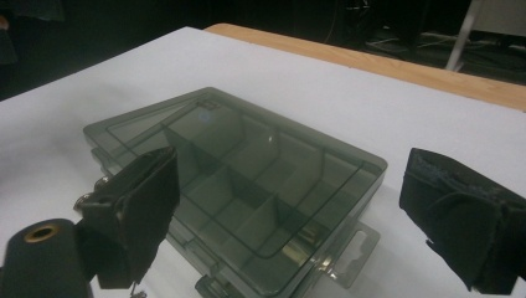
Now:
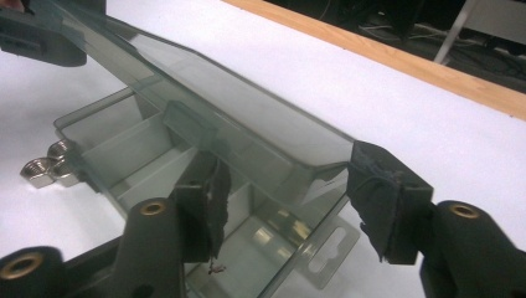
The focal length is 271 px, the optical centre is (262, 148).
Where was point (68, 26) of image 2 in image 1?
moved
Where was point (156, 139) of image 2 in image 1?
[186, 167]
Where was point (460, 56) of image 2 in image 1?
[474, 58]
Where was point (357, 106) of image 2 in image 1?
[368, 118]
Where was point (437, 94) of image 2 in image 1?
[445, 99]
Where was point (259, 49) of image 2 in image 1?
[270, 77]
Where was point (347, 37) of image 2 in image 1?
[352, 56]
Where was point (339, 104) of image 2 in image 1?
[350, 119]
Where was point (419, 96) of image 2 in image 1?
[428, 102]
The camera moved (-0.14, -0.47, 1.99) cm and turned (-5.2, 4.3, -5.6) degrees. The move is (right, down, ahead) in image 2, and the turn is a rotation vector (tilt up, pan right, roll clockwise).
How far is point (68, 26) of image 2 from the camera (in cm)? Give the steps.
In image 1: it moved, so can't triangulate
Depth ≈ 14.3 cm
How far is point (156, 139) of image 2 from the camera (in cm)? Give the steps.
In image 1: (186, 167)
Lens distortion: small
Without the rotation = (186, 167) rotated by (5.2, -4.3, 5.6) degrees = (163, 134)
Disparity in x = 163 - 156 = 7 px, too small to triangulate
Depth ≈ 21.9 cm
